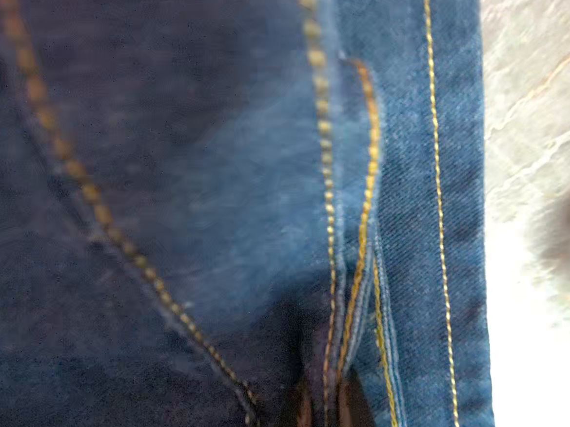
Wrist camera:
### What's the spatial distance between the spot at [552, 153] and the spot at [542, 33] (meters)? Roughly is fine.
0.04 m

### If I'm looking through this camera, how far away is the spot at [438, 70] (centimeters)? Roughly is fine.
10 cm

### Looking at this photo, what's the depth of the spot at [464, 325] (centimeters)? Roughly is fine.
10 cm

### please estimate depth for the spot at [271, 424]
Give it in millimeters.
107 mm

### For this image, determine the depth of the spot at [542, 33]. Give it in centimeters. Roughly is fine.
10 cm

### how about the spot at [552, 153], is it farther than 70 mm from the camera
yes

